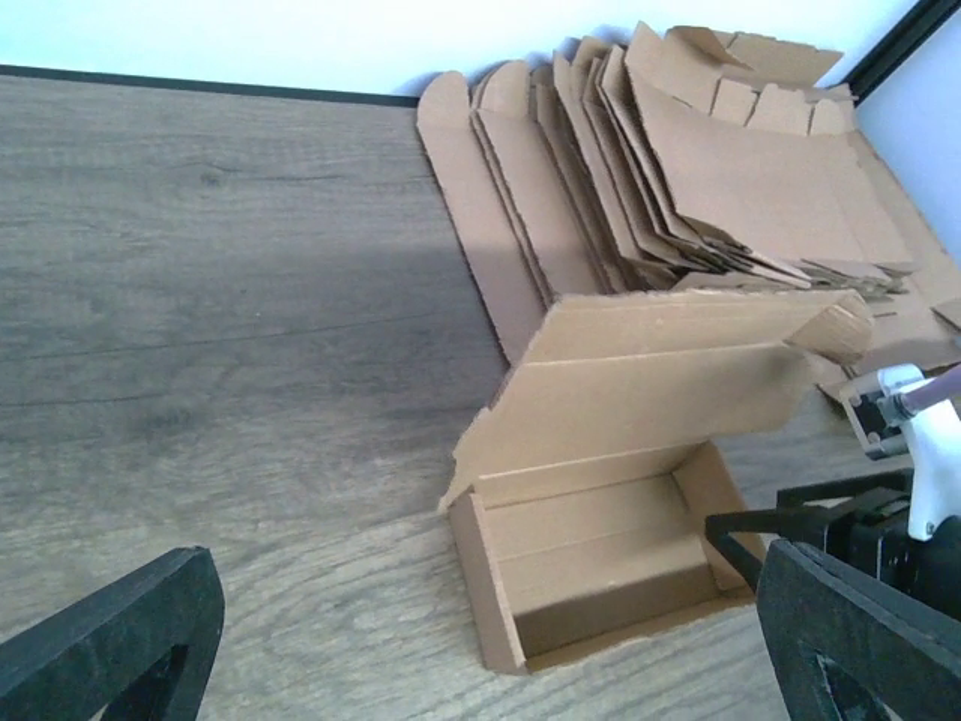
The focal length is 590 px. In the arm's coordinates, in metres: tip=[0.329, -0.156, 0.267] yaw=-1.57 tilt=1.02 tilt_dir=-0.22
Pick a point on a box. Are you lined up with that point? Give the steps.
Box: pixel (592, 473)
Where the gripper would land if it went straight down: (323, 679)
Offset right in the image: about 0.154 m
Offset up in the image: about 0.120 m
Image right, in the arm's axes = (cos(yaw), sin(yaw)) = (cos(-1.57), sin(-1.57)) = (0.001, -1.000)
Image up, in the arm's axes = (-sin(yaw), cos(yaw)) = (1.000, 0.001)
Move = offset right * image right + offset up * image up = 0.154 * (0.001, -1.000) + 0.120 * (1.000, 0.001) = (0.120, -0.154) m
New position = tip + move = (0.329, -0.156) + (0.120, -0.154) = (0.449, -0.310) m
Distance to move = sqrt(0.120^2 + (-0.154)^2) = 0.195 m
Lined up (within 0.02 m)? 0.195 >= 0.02, so no
